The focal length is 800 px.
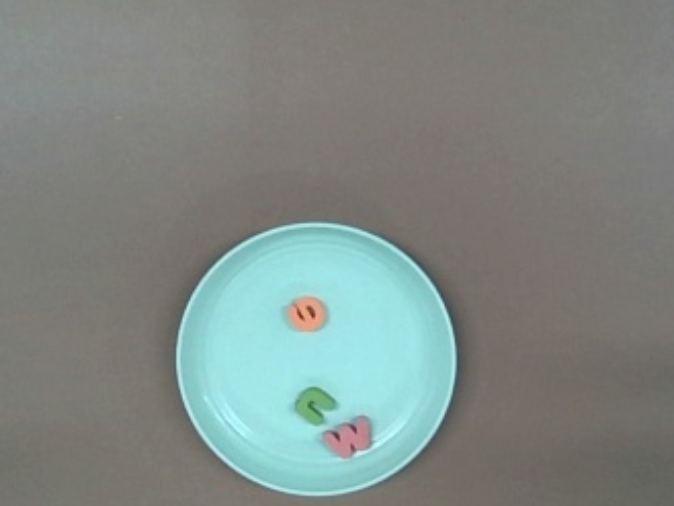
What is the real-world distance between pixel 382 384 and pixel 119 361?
0.197 metres

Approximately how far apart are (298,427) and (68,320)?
7.43 inches

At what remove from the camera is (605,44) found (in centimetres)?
55.4

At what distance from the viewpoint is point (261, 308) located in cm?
57.6

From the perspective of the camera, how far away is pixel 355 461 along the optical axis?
1.908 ft

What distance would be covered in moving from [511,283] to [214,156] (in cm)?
23.3

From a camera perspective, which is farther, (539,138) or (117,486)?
(117,486)

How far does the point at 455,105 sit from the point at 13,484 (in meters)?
0.440

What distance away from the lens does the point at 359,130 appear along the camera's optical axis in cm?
56.7

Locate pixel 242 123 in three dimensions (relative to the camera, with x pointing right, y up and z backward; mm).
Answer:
(-67, 92, -571)

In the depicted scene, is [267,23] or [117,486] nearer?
[267,23]

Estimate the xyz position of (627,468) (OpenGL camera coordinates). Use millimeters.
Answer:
(217, -161, -585)

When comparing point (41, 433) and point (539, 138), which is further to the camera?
point (41, 433)

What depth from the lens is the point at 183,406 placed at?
59.5 cm

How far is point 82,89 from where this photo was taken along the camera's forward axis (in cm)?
57.3

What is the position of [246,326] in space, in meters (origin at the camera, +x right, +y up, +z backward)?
(-0.066, -0.054, -0.577)

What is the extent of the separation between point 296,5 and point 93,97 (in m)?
0.160

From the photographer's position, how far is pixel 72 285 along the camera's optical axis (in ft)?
1.931

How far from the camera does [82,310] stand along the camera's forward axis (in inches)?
23.25

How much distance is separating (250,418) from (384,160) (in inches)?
8.39

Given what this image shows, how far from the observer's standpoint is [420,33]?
1.833 feet
